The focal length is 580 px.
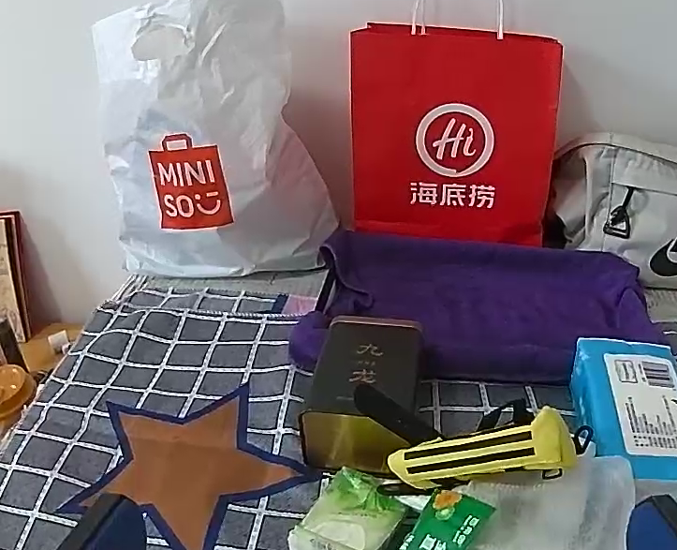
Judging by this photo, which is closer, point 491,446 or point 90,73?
point 491,446

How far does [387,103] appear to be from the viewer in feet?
1.985

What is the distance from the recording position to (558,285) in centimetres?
62.7

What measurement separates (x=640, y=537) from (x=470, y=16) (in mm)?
680

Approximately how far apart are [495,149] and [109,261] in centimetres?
61.0

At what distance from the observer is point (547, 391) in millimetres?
481

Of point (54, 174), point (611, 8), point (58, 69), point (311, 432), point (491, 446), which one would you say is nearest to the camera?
point (491, 446)

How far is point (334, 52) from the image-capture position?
693 millimetres

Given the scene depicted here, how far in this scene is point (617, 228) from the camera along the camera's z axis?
2.057 ft

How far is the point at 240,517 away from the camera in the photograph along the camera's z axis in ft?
1.226

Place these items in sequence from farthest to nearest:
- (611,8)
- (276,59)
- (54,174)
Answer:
(54,174) → (611,8) → (276,59)

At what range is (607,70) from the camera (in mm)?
664

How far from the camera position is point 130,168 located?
23.81 inches

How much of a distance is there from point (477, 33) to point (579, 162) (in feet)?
0.661

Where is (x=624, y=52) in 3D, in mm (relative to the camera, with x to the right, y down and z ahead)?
(364, -301, 648)

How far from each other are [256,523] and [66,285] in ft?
2.246

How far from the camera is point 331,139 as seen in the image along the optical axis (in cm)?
75.0

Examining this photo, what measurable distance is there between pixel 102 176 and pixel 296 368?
19.18 inches

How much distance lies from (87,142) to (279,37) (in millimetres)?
393

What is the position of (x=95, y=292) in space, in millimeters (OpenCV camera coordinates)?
(-405, 22, 903)

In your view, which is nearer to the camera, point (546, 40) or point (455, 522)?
point (455, 522)

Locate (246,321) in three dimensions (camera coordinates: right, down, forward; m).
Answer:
(-0.094, 0.047, 0.586)

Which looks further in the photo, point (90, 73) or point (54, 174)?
point (54, 174)
